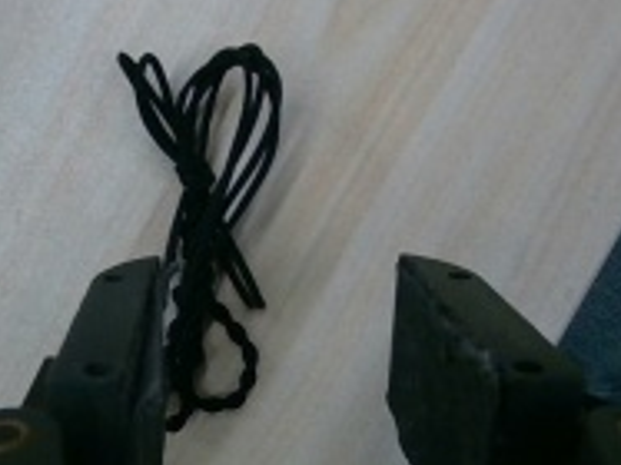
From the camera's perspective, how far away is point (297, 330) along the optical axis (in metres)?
0.14

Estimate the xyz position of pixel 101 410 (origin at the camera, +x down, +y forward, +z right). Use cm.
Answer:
(1.8, 6.9, -2.1)

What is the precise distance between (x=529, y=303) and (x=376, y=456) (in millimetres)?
43

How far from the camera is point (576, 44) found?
0.15m

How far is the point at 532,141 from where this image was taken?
148 millimetres

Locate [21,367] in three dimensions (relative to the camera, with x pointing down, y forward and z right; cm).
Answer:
(2.6, 13.5, -5.7)

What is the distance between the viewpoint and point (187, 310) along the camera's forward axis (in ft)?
0.45

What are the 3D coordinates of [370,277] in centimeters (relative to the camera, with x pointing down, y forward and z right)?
(0.9, 14.4, 1.1)

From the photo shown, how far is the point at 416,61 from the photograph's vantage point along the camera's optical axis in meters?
0.14

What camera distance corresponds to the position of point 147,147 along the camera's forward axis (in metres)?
0.14

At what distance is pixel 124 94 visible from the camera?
13.8 centimetres

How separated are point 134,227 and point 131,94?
0.085 ft

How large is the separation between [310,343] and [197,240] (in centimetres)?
3.0

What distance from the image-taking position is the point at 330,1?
143 millimetres

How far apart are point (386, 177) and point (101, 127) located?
2.23 inches

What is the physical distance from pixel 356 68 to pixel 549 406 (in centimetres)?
8.7

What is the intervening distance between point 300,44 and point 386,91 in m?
0.02

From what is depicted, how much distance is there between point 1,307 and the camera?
0.14 metres
